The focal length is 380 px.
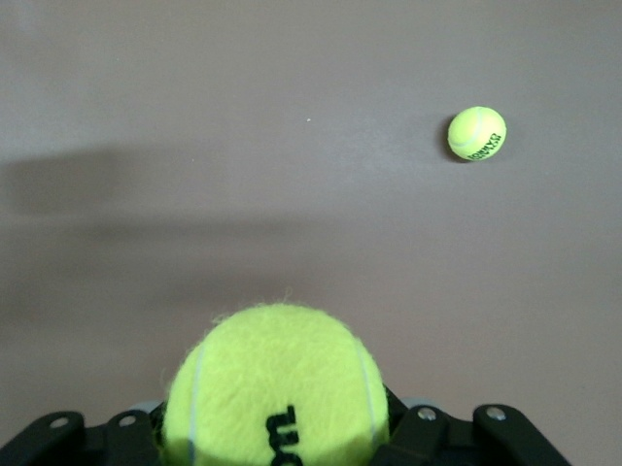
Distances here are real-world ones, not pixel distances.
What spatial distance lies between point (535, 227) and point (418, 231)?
0.165 meters

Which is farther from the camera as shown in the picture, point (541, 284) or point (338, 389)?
point (541, 284)

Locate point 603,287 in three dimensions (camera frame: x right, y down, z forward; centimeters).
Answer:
(41.9, 7.7, 53.8)

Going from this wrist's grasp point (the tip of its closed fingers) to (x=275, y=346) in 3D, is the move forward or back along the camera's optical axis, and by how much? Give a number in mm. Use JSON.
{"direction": "back", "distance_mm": 57}

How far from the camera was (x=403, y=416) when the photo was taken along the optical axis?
10.9cm

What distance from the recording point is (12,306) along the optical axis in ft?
1.865

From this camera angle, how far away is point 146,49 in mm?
513

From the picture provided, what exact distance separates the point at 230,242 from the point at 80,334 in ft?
0.914

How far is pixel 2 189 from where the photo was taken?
54.4cm

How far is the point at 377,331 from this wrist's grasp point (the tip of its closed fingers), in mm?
415

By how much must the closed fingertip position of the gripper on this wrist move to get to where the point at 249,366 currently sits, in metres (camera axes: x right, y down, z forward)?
(-0.007, -0.024, -0.062)

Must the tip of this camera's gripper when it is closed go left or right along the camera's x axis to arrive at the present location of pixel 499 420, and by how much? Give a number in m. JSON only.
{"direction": "right", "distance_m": 0.062}

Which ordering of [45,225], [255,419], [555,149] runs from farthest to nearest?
[45,225], [555,149], [255,419]

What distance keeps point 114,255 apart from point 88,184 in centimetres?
10.8

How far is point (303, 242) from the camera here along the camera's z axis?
1.778ft

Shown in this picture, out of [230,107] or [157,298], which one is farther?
[157,298]

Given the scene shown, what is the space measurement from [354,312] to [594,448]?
42.6 centimetres

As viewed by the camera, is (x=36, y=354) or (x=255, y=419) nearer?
(x=255, y=419)

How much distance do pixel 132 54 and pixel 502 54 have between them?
50.4 centimetres

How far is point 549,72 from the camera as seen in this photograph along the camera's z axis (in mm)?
501

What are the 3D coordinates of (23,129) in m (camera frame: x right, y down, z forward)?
(-0.413, -0.150, 0.532)

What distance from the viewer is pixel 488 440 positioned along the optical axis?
0.095m

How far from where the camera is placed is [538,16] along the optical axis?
49.3 cm

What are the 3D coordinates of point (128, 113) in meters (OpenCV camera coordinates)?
(-0.259, -0.171, 0.525)

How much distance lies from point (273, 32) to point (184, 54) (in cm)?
12.6

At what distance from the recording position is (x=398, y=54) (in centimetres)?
50.4

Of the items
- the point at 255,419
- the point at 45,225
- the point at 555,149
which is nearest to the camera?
the point at 255,419
